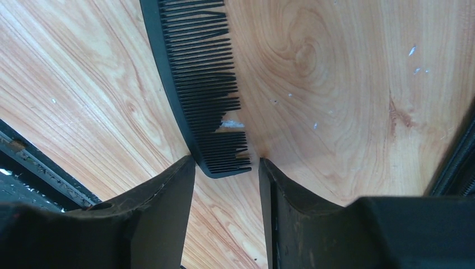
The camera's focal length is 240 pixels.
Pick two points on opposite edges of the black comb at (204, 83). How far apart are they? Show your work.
True size ~ 3.6 cm
Opposite edges: (165, 91), (235, 78)
Apparent size = sqrt((235 - 165)**2 + (91 - 78)**2) = 71 px
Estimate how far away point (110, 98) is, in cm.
12.6
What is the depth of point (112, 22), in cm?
10.3
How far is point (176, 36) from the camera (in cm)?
10.6
